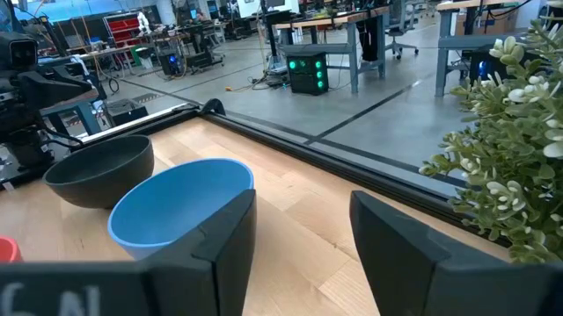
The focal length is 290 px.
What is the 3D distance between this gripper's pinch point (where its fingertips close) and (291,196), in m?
0.28

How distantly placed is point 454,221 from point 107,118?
259.9cm

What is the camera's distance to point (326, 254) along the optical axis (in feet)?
0.93

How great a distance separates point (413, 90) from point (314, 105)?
44.53 inches

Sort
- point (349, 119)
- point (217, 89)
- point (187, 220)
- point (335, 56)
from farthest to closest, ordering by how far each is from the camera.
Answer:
point (217, 89), point (335, 56), point (349, 119), point (187, 220)

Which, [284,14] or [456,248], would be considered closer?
[456,248]

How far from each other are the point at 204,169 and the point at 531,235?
313 mm

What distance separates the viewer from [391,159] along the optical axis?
2058mm

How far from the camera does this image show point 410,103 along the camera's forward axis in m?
2.92

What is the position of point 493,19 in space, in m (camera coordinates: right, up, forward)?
(2.359, 1.521, 3.108)

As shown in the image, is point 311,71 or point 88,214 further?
point 311,71

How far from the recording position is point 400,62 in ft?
14.30

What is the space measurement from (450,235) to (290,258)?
160mm

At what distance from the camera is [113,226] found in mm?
275

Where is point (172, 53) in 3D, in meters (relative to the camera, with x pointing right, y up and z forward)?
(-2.281, 2.167, 5.954)

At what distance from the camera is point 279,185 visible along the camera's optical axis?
0.41 metres

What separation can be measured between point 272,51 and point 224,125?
14.398 feet

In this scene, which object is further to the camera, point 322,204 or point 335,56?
point 335,56

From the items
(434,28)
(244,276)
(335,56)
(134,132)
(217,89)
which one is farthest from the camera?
(434,28)

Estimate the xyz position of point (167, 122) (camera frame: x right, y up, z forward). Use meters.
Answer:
(-0.299, 0.090, 0.747)

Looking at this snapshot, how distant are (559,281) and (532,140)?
11.2cm

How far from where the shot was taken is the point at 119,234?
27.0 cm

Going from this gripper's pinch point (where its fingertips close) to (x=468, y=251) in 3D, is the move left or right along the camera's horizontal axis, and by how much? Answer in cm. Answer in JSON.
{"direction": "right", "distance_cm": 3.1}

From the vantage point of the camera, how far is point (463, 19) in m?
2.76

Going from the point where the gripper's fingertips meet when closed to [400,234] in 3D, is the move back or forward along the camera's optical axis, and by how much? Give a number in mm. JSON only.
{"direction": "back", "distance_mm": 39}

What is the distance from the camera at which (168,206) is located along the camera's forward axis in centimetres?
34.2

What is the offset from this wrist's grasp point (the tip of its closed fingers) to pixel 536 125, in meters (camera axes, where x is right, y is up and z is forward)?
(0.091, 0.031, 0.002)
